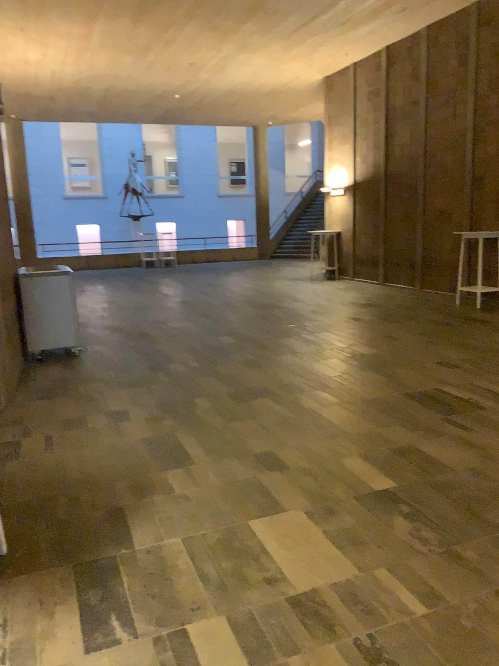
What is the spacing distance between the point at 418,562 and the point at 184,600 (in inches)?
40.9

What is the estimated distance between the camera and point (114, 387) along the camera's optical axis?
4.94m

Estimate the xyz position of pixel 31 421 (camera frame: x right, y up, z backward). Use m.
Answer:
(-1.69, -0.74, -4.30)

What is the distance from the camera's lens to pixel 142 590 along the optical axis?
2324mm

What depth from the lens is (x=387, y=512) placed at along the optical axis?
286 cm

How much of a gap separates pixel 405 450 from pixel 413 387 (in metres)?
1.38

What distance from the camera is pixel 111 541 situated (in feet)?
8.83

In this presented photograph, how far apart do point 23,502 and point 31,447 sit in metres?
0.80

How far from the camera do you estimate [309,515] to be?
9.39 feet

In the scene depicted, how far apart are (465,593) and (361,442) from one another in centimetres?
156

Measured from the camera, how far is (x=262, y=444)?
3.77 meters

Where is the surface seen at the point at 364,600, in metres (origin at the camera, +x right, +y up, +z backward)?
(0.46, -1.10, -2.21)

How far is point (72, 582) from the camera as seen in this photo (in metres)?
2.40

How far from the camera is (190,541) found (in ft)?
8.77

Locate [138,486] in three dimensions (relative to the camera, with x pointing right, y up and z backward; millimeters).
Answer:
(-647, -940, -3229)

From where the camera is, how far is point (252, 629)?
2064 mm
